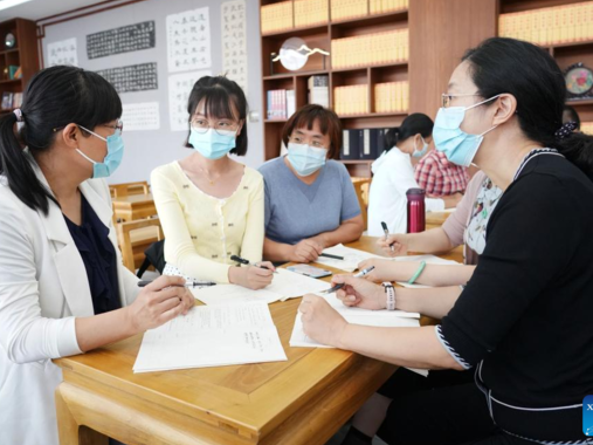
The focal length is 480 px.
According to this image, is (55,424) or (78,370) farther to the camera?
(55,424)

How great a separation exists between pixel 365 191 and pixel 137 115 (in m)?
3.55

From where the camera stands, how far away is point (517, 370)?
91cm

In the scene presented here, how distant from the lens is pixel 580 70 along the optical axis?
3.52 meters

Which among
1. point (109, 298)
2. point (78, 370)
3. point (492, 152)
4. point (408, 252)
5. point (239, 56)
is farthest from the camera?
point (239, 56)

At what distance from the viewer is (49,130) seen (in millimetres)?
1123

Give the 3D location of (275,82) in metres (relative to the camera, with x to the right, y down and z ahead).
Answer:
(-0.21, -1.42, 4.84)

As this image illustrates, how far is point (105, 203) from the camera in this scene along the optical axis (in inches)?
53.6

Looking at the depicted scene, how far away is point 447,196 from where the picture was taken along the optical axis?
141 inches

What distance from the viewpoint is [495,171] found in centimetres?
108

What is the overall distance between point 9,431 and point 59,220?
490 millimetres

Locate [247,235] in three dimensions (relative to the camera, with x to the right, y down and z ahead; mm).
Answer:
(-187, 51, 1820)

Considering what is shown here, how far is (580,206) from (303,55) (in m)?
4.10

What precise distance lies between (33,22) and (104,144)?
664cm

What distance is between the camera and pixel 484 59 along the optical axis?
1040mm

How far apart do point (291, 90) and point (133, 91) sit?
237cm

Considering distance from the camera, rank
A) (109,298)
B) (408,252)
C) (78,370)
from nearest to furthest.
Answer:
(78,370), (109,298), (408,252)

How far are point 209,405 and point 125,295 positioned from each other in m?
0.76

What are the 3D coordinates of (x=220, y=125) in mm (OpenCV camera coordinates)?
(-290, -368, 1819)

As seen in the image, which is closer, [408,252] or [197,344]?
[197,344]

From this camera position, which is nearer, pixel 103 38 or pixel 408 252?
pixel 408 252

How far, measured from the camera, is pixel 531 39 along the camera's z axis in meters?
3.58

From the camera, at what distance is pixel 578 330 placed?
2.84 feet
